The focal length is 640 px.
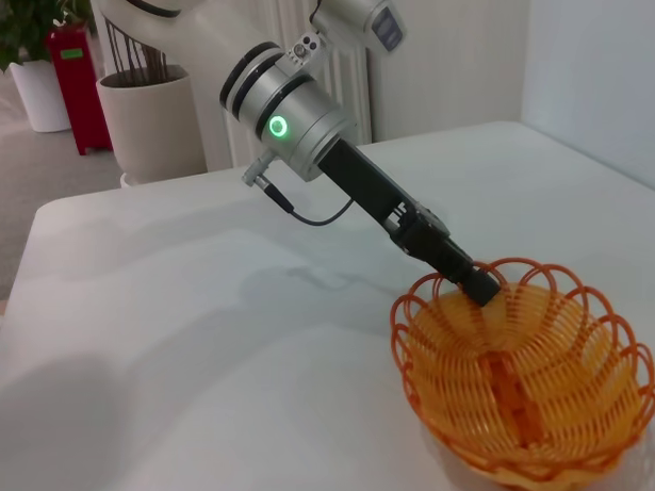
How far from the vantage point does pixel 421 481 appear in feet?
1.099

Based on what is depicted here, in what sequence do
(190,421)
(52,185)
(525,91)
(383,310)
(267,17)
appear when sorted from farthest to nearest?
(52,185), (267,17), (525,91), (383,310), (190,421)

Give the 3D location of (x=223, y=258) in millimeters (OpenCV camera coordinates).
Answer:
(-94, 12, 580)

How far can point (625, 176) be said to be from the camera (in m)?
0.653

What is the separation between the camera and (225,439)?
37.8cm

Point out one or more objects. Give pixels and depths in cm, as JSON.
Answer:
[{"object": "potted plant", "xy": [26, 58], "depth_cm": 333.5}, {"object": "beige bin", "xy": [149, 121], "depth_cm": 214.4}, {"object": "basket", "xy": [521, 378], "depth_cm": 38.2}]

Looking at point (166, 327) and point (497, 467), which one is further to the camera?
point (166, 327)

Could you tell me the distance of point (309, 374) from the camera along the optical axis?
1.384ft

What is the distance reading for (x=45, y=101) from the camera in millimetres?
3472

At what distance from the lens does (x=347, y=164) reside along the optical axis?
38.3 cm

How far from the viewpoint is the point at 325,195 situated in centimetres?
68.7

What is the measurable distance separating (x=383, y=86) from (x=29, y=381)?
146.6 cm

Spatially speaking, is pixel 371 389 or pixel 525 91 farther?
pixel 525 91

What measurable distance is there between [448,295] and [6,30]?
130.16 inches

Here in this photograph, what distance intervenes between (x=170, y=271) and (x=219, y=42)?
0.239 metres

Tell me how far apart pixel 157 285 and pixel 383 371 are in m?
0.228

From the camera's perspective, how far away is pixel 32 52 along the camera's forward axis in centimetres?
318.5

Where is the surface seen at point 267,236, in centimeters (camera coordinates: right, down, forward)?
(-5.7, -0.8, 61.1)
